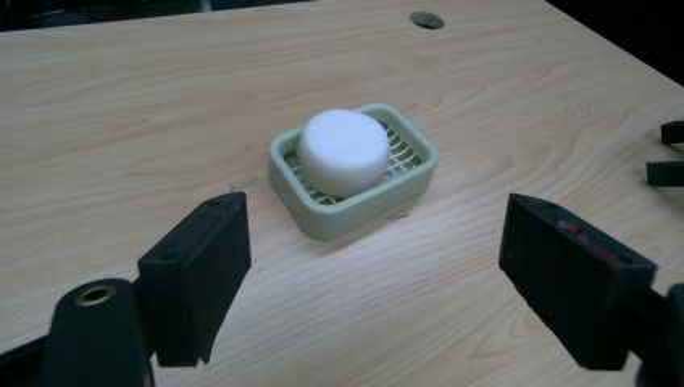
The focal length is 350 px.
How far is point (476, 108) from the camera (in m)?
0.374
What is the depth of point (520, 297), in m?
0.246
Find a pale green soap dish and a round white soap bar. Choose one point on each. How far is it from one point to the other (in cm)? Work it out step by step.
Pale green soap dish: at (326, 215), depth ≈ 23.3 cm
Round white soap bar: at (342, 150), depth ≈ 23.9 cm
Difference in the image plane ≈ 4.5 cm
Depth difference = 23.9 - 23.3 = 0.6 cm
Distance = √(difference in the image plane² + depth difference²) = √(4.5² + 0.6²) = 4.5 cm
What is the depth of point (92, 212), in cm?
24.7
